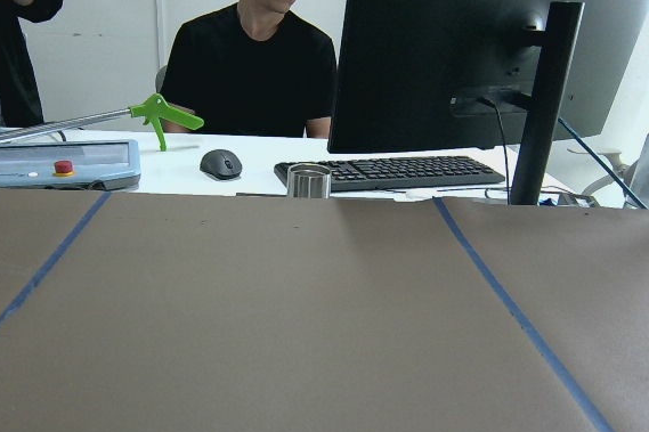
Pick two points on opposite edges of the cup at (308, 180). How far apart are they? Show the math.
True size ≈ 5.6 cm
Edge pixels: (286, 180), (330, 180)
Size in the image = 330 − 286 = 44 px
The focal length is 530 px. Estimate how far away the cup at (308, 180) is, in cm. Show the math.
Distance = focal length × true size ÷ size in the image = 530 × 5.6 ÷ 44 = 67.5 cm
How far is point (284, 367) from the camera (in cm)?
35.5
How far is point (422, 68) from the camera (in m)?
0.683
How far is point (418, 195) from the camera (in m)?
0.962
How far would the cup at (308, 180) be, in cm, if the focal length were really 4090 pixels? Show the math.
Distance = focal length × true size ÷ size in the image = 4090 × 5.6 ÷ 44 = 520.5 cm
